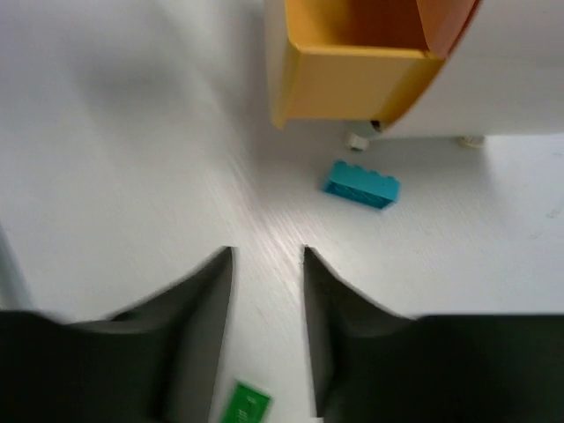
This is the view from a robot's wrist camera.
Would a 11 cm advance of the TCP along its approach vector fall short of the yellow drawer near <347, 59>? no
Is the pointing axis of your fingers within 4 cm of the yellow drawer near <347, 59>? no
